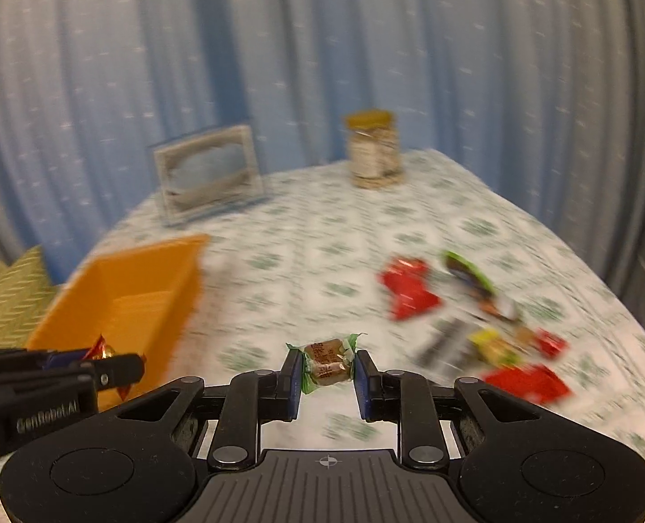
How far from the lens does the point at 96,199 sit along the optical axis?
88.7 centimetres

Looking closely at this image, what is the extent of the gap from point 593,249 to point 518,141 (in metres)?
0.615

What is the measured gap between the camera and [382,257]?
0.416 m

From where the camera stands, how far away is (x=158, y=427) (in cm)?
6.0

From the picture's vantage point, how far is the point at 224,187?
0.621 m

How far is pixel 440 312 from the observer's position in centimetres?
31.4

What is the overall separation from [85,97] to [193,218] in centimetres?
61.3

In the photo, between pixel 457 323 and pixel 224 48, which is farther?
pixel 224 48

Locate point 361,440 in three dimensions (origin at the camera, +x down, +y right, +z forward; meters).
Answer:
(0.129, 0.028, 0.216)

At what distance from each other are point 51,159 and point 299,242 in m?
1.009

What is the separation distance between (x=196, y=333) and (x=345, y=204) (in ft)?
1.099

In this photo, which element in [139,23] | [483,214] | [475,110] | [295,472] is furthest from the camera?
[475,110]

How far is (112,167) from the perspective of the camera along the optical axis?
848mm

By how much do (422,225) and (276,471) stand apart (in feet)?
1.466

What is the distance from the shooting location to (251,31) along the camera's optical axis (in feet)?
2.106

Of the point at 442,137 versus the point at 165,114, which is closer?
the point at 165,114

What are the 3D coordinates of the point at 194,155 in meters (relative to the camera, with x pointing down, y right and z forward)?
(-0.210, -0.249, 0.600)

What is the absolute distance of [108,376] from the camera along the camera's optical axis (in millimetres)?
138

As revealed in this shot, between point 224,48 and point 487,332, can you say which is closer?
point 487,332

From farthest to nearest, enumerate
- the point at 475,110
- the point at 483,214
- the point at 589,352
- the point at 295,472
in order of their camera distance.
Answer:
the point at 475,110 > the point at 483,214 > the point at 589,352 > the point at 295,472

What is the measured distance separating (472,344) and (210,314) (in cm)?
28.7

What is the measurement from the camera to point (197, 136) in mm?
594

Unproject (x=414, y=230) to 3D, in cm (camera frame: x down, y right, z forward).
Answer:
(-4.4, 12.8, 45.7)
